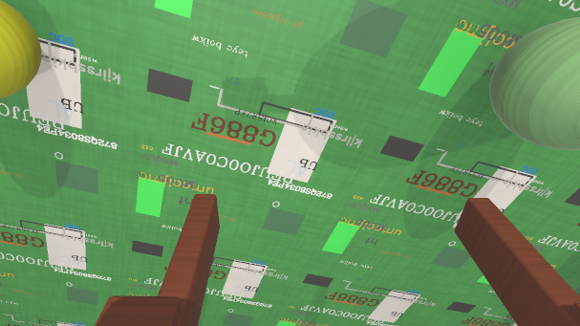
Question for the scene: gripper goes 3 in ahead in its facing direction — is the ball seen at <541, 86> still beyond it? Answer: No
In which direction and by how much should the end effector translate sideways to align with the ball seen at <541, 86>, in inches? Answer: 3.9 in right
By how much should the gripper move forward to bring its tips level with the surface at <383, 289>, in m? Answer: Around 0.097 m
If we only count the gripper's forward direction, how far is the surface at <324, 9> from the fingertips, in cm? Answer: Around 8.4 cm
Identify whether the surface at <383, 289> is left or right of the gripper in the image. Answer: Right
